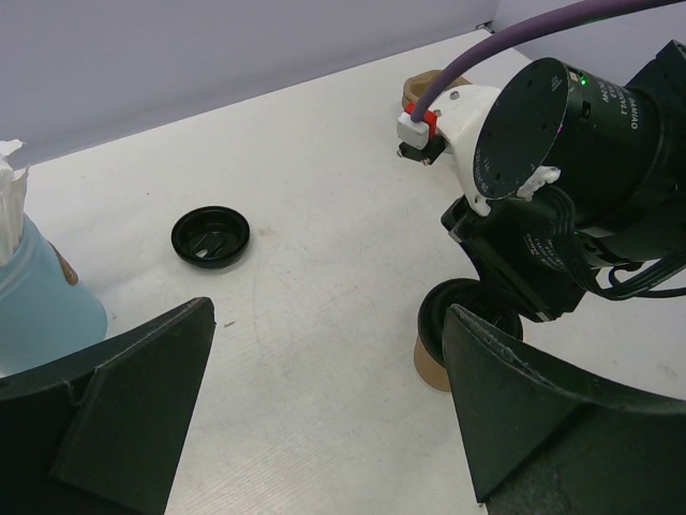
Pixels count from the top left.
Input: Measuring how far the blue cup is from the black lid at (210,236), with the tape's end hooked on the black lid, which way does the tape run across the photo: right or left?
Output: Left
Input: To avoid crossing, the arm entering from the image's left edge should take which object, the black lid or the blue cup?
Output: The blue cup
Input: Measuring distance in pixels from the image's bottom edge, which of the black lid or the blue cup is farther?
Output: The black lid
